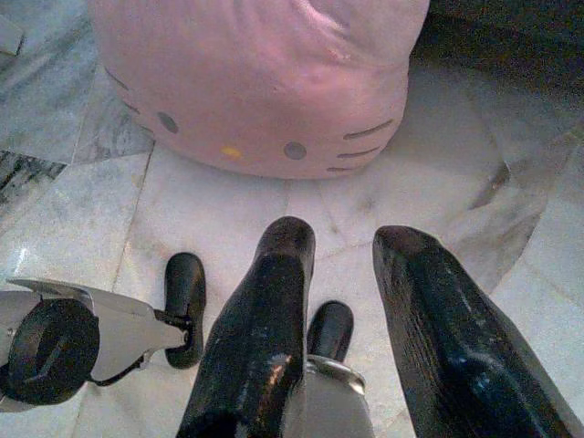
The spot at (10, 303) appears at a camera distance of 29 cm.
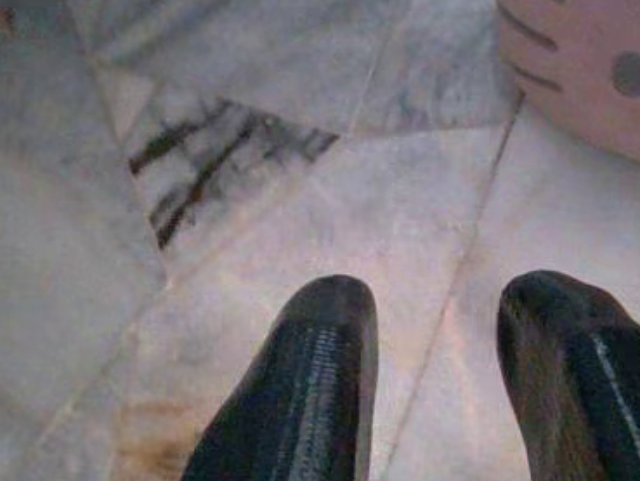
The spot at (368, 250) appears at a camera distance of 67 cm.
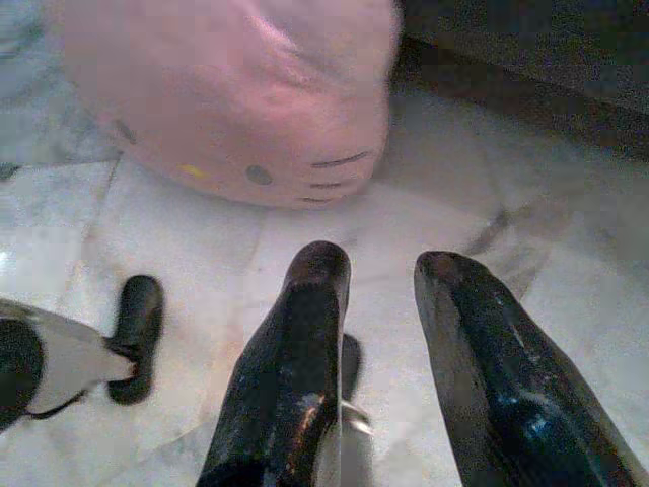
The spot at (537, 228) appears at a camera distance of 65 cm.
